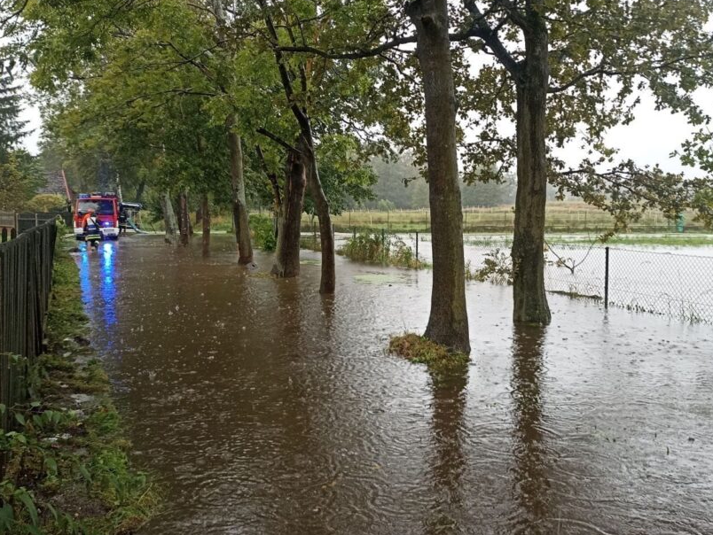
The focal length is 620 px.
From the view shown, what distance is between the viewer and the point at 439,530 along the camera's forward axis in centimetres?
380

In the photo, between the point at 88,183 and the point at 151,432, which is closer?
the point at 151,432

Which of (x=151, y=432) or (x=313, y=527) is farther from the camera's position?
(x=151, y=432)

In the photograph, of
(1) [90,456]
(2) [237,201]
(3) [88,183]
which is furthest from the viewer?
(3) [88,183]

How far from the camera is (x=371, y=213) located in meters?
68.0

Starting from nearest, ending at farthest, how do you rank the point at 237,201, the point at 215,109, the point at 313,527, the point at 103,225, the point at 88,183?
the point at 313,527
the point at 215,109
the point at 237,201
the point at 103,225
the point at 88,183

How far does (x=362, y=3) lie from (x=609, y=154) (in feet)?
19.2

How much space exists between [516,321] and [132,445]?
24.2 ft

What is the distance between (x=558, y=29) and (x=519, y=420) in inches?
271

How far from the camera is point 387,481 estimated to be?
14.9 ft

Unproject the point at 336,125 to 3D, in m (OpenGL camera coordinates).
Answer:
(-0.53, 3.82, -16.49)

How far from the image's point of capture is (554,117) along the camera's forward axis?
41.8 feet

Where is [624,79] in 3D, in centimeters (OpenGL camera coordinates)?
(479, 337, -1066)

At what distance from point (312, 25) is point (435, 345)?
722cm

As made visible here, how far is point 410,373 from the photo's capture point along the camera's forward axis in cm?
762

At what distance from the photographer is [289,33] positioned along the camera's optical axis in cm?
1158

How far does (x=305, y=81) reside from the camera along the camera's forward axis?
13609 millimetres

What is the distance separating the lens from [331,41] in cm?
1062

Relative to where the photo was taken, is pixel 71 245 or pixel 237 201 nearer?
pixel 237 201

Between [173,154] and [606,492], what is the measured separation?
2155 cm

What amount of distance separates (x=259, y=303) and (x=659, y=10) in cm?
903

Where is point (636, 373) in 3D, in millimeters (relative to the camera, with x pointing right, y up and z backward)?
(3495, -1323, -7586)

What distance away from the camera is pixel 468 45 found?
11.4m
